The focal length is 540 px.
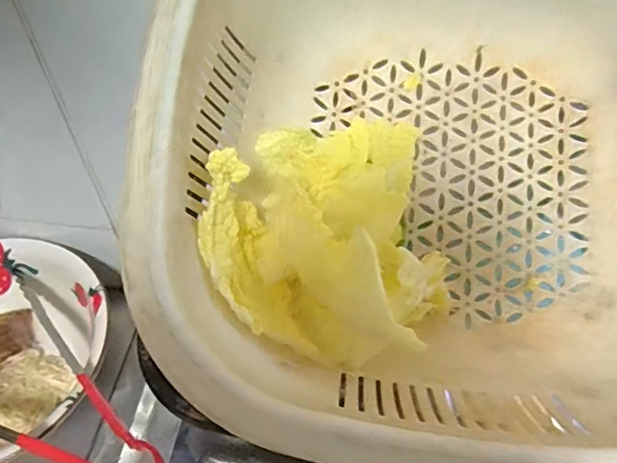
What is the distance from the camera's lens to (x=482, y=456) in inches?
6.57

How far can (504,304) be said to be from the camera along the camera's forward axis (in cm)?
27.5

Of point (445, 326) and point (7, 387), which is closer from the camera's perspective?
point (445, 326)

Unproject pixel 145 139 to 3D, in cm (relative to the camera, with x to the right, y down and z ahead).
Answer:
(-5.9, -3.3, 19.8)

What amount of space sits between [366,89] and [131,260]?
0.585 ft

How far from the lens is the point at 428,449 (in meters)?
0.170

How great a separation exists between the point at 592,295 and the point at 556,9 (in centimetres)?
15.0

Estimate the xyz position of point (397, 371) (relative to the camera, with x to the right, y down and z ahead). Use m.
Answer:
(0.040, 0.063, 0.240)

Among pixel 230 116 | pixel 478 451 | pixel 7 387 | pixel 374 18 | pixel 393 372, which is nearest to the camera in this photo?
pixel 478 451

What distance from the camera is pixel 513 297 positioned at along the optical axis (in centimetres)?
27.6

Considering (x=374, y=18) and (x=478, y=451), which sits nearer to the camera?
(x=478, y=451)

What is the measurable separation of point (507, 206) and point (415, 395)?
0.119 metres

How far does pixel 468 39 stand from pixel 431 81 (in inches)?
1.17

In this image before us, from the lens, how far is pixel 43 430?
456mm

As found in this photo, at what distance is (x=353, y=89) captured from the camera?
0.308 meters

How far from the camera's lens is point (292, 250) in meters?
0.241

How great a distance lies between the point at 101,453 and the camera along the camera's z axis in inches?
20.57

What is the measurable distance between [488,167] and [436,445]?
0.561 ft

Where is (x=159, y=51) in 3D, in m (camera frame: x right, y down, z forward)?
(-0.056, -0.068, 0.206)

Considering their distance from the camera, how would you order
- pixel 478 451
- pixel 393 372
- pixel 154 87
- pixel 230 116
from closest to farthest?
pixel 478 451, pixel 154 87, pixel 393 372, pixel 230 116

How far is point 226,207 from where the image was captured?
0.231 meters

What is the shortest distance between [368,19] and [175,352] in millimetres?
208

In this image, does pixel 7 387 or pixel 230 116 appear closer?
pixel 230 116
